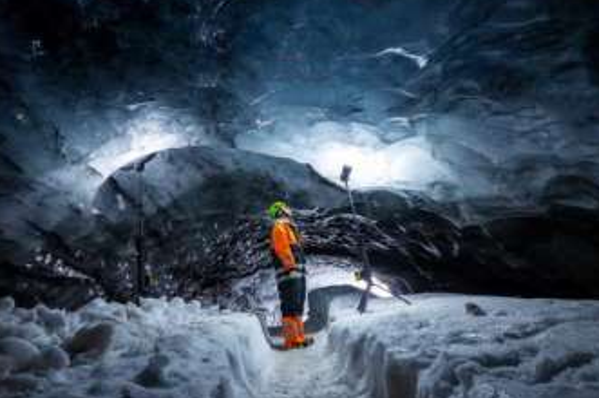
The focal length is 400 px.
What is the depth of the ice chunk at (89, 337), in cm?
286.9
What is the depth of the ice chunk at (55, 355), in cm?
238.1
